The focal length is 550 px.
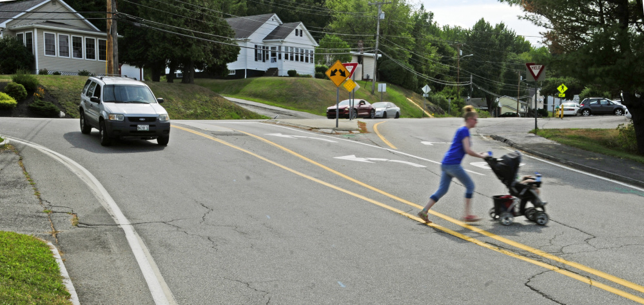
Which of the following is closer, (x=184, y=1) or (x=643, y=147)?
(x=643, y=147)

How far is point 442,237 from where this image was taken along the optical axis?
24.7 ft

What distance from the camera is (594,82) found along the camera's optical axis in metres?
17.2

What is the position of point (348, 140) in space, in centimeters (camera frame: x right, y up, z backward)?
(93, 43, -1942)

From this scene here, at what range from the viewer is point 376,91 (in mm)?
67312

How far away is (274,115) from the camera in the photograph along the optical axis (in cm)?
4288

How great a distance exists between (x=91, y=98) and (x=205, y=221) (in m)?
9.21

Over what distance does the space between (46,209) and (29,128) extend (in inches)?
436

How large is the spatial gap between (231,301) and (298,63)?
208ft

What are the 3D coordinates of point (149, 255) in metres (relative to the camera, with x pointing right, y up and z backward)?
(-2.06, -1.22, -6.61)

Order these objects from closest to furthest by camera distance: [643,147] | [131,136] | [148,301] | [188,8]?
1. [148,301]
2. [131,136]
3. [643,147]
4. [188,8]

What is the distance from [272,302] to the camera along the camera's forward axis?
5258 millimetres

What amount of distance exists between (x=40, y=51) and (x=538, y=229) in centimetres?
3980

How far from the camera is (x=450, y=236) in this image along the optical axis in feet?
24.9

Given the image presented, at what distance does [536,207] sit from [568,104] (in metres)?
44.2

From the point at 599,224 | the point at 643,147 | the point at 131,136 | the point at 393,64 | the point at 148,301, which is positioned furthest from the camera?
the point at 393,64

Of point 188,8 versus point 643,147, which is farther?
point 188,8

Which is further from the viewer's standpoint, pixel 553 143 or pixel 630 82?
pixel 553 143

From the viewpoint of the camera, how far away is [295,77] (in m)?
61.4

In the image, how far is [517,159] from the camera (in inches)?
323

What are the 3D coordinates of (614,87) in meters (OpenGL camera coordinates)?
(9.12, 2.03, -17.30)

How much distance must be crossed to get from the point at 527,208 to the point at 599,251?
150cm

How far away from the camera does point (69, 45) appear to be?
135ft
